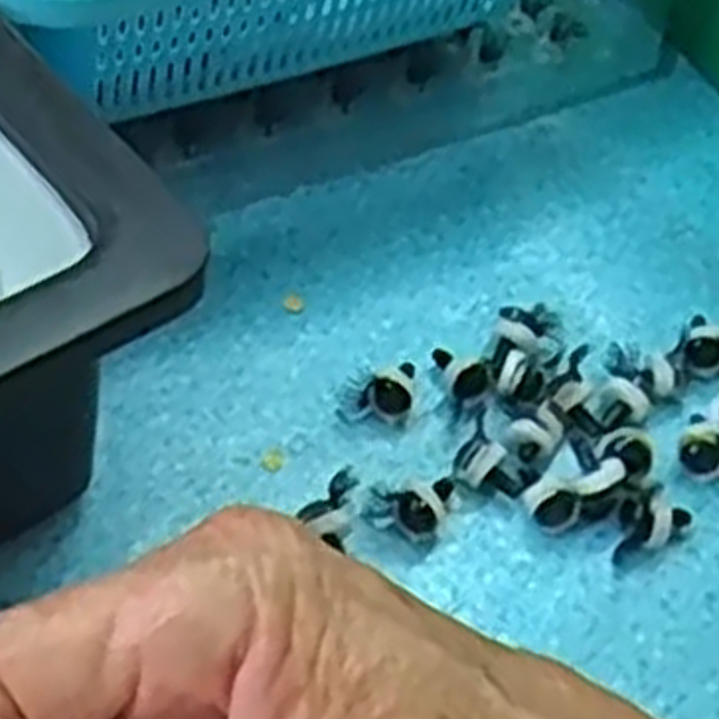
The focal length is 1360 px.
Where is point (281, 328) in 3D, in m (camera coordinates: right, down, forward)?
(-0.021, -0.008, 0.375)

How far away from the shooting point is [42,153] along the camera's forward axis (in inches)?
10.99

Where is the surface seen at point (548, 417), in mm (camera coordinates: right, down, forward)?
(47, 14, 355)

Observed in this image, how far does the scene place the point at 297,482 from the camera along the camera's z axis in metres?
0.344

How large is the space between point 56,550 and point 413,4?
192mm

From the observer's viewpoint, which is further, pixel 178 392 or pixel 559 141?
pixel 559 141

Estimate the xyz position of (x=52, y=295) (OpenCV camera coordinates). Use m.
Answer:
(-0.058, -0.012, 0.254)

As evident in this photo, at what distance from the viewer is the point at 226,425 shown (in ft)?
1.158

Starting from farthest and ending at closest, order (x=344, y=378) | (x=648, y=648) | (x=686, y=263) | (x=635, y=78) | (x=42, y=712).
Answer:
(x=635, y=78) > (x=686, y=263) > (x=344, y=378) > (x=648, y=648) > (x=42, y=712)

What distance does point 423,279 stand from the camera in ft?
1.292

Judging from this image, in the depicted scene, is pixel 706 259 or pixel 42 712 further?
pixel 706 259

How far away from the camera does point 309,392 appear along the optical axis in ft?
1.191

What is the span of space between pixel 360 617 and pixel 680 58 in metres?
0.315

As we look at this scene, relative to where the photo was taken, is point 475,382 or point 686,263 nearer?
point 475,382

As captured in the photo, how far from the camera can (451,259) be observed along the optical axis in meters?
0.400

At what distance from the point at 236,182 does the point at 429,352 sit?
0.081m

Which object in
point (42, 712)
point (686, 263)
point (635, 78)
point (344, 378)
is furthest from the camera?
point (635, 78)

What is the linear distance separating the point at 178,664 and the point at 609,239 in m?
0.241

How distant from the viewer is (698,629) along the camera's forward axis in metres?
0.337

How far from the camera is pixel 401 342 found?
0.379 meters

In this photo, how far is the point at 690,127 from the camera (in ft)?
1.474

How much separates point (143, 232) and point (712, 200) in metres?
0.222

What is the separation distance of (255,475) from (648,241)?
146 mm
